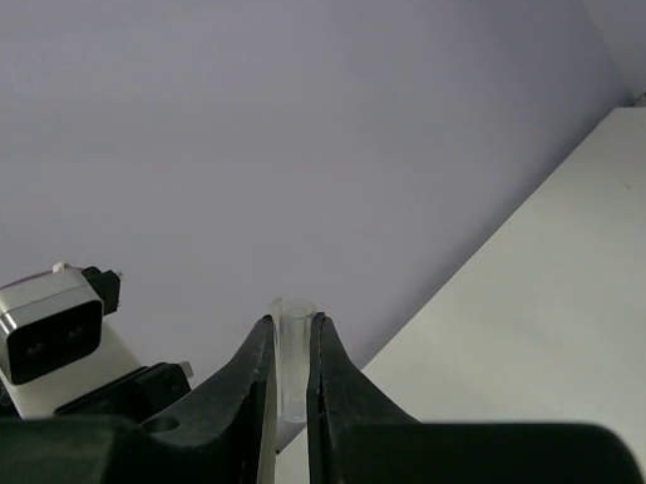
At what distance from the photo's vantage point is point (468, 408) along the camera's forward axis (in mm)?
517

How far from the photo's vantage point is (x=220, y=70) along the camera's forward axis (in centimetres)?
58.5

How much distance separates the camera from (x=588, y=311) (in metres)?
0.498

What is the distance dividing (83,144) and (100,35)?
0.117 meters

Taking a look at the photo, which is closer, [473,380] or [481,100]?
[473,380]

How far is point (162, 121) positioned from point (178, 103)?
0.092 ft

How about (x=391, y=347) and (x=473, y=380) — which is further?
(x=391, y=347)

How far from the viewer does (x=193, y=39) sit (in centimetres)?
57.0

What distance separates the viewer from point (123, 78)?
0.548 m

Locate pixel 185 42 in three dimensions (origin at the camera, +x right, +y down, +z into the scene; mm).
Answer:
(-156, -226, 566)

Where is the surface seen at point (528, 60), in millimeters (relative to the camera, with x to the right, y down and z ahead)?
(279, -245, 685)

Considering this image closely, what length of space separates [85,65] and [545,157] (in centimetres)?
60.9

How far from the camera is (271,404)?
115 mm

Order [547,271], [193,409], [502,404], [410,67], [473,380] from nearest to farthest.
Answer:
[193,409]
[502,404]
[473,380]
[547,271]
[410,67]

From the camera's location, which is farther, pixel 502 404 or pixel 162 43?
pixel 162 43

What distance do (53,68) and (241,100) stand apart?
202mm

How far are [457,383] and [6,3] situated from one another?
61.8 cm

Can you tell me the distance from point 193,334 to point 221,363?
0.185ft

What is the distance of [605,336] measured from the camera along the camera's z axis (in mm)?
464

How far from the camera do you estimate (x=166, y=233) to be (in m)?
0.607

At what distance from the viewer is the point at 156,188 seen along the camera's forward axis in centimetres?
59.1

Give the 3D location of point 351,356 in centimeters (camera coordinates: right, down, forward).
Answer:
(4.2, 16.6, 71.1)

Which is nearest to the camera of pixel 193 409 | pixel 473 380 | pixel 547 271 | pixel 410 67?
pixel 193 409
